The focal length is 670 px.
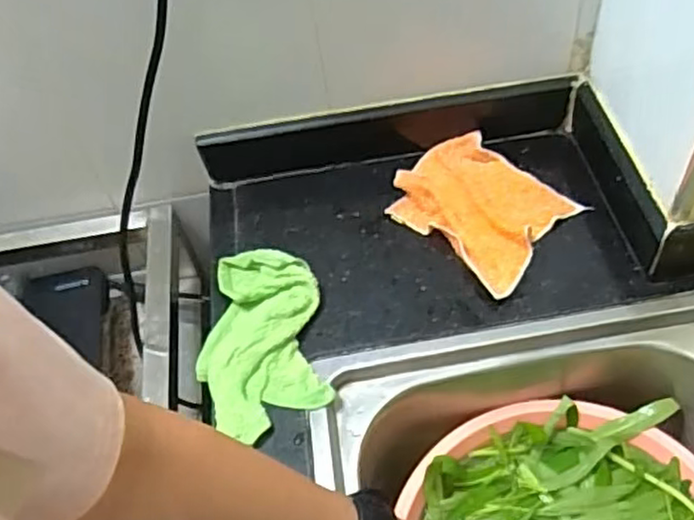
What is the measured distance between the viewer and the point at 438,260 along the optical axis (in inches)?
25.28

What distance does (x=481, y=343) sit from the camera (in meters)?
0.579

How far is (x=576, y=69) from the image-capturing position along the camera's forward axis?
2.236 ft

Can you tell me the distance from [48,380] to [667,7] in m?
0.641

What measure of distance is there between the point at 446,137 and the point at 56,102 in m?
0.428

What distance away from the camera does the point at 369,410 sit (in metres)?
0.570

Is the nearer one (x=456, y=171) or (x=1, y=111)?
(x=456, y=171)

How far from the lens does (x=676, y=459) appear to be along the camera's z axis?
57.8 centimetres

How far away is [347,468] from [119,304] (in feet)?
1.304

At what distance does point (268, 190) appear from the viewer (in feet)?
2.397

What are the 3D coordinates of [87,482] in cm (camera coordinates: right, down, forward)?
(-11.7, 10.1, 30.8)

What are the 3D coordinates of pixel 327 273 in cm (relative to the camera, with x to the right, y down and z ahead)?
(-1.8, 1.3, 64.6)

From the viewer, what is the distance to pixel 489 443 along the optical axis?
621 mm

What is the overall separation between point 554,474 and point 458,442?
93mm

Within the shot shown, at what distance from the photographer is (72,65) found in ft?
2.467

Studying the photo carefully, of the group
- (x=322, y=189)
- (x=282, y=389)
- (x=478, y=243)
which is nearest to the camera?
(x=282, y=389)

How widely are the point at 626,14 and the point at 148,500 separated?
0.623m

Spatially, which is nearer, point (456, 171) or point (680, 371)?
point (680, 371)

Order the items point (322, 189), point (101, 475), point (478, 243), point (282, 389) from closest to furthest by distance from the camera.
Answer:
point (101, 475), point (282, 389), point (478, 243), point (322, 189)

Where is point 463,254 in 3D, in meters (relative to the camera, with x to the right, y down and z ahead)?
(0.109, -0.005, 0.625)

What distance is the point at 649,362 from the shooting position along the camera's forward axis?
60.1 cm

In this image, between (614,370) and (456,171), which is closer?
(614,370)

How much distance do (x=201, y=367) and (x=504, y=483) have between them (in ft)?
0.958
